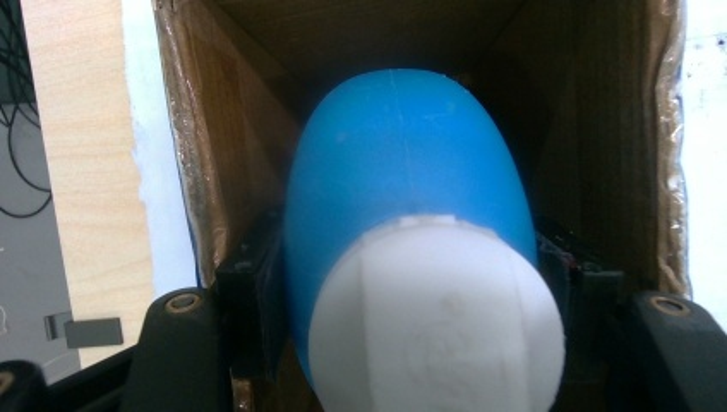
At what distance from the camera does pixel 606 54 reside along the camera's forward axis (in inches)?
3.37

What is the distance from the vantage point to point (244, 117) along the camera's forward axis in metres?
0.10

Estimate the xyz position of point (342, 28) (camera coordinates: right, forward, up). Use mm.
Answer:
(-7, 121, 58)

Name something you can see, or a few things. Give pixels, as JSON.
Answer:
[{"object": "white cap", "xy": [438, 316]}, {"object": "blue bottle", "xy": [403, 162]}]

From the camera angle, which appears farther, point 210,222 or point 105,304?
point 105,304

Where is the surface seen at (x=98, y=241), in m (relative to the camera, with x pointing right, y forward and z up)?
(-0.205, 0.285, -0.027)

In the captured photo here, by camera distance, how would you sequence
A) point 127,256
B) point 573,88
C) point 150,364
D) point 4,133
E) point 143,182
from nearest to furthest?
1. point 150,364
2. point 573,88
3. point 143,182
4. point 127,256
5. point 4,133

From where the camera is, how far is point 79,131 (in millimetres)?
277

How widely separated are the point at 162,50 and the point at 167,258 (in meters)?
0.22

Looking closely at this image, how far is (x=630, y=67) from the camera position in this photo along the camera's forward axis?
7.8 centimetres

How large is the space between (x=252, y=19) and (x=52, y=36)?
0.886 feet

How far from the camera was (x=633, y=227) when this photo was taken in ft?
0.24

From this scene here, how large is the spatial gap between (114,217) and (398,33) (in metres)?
0.26

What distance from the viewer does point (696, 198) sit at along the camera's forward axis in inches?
8.72

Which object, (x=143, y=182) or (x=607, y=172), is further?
(x=143, y=182)

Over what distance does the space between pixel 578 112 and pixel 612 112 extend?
16mm

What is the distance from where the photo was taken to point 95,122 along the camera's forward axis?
0.27m

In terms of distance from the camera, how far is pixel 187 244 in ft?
0.86
